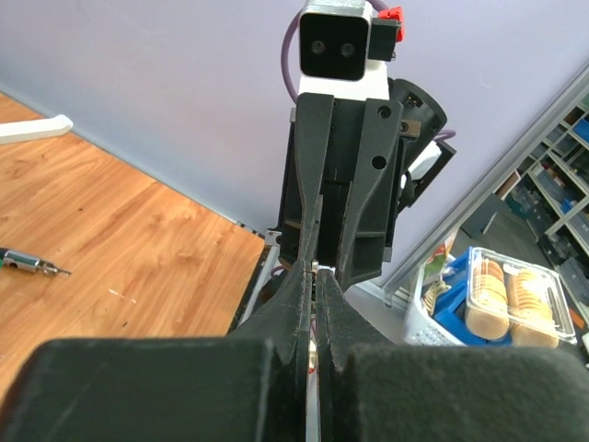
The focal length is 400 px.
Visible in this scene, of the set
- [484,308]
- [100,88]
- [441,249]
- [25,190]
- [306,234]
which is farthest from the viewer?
[441,249]

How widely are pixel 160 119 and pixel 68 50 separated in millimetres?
213

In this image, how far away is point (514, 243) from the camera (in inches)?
169.44

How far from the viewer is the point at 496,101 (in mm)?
686

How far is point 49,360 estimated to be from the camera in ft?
0.112

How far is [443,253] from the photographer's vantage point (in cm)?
90.7

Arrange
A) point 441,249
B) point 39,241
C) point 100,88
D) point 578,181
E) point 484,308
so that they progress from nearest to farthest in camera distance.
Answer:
point 39,241 → point 484,308 → point 100,88 → point 441,249 → point 578,181

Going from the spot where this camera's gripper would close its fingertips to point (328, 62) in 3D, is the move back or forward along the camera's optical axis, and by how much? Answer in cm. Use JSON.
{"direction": "forward", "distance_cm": 9.3}

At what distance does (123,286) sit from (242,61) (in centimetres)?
45.4

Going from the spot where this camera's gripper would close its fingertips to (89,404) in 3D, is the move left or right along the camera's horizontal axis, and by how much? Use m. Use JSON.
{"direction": "left", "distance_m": 0.023}

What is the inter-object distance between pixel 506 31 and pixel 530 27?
0.120 ft

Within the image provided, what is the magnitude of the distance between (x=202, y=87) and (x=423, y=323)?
0.640m

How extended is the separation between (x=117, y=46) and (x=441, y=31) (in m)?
0.602

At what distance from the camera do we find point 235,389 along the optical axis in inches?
1.27

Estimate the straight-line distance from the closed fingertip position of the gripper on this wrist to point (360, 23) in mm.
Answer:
153

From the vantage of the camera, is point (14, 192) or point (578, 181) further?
point (578, 181)

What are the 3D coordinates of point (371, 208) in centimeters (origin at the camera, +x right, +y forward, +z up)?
(4.4, 22.6, 0.7)

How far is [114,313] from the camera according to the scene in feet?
1.876

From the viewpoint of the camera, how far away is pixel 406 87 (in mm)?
299

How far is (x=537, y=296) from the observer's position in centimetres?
81.2

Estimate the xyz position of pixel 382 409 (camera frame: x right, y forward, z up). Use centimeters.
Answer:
(0.7, 3.0, -1.5)

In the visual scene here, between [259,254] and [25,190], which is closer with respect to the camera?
[25,190]

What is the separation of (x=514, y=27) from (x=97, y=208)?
29.90 inches

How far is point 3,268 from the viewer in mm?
543

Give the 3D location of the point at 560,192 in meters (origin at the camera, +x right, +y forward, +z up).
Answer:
(3.437, 4.929, 0.362)

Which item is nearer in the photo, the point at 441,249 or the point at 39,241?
the point at 39,241

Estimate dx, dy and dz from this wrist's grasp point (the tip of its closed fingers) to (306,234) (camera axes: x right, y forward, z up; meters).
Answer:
(-0.001, 0.030, 0.014)
